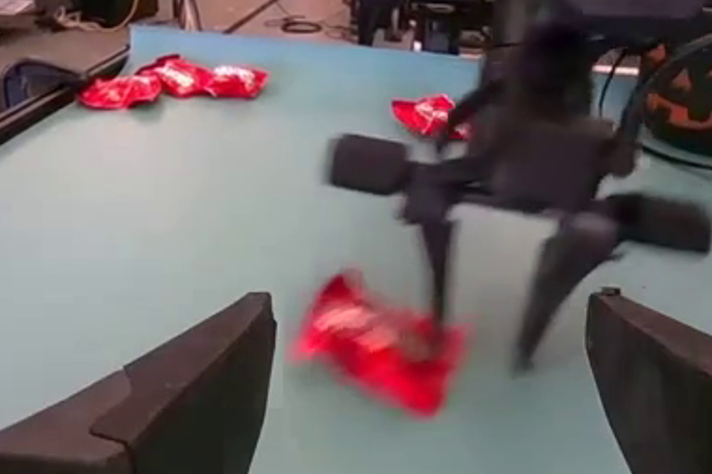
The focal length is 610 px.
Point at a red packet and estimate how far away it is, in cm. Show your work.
Position in the image: (377, 345)
Endpoints: (310, 307), (449, 376)
Size in the image = sqrt((449 - 310)^2 + (376 - 307)^2) = 155 px
Actual size: about 8.2 cm
Depth = focal length * actual size / size in the image = 610 * 8.2 / 155 = 32.3 cm
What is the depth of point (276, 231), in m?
0.412
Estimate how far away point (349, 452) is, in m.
0.259
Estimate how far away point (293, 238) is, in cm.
40.6
